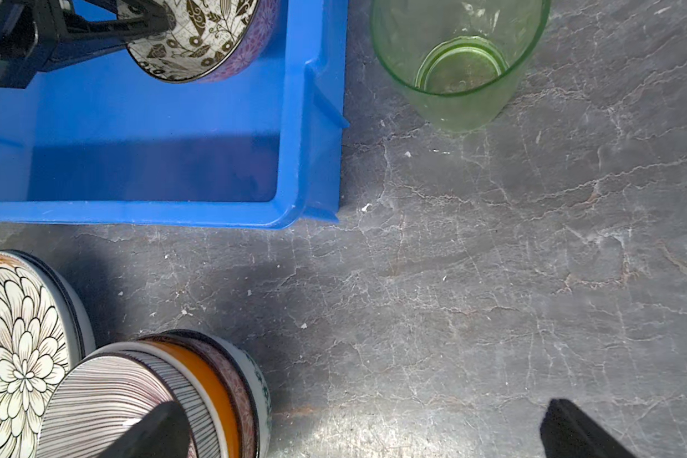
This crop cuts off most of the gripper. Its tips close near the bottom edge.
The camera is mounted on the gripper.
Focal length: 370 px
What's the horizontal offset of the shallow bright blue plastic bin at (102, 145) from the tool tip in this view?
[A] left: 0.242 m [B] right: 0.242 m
A

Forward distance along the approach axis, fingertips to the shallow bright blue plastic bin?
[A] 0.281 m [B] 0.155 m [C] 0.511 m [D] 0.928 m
A

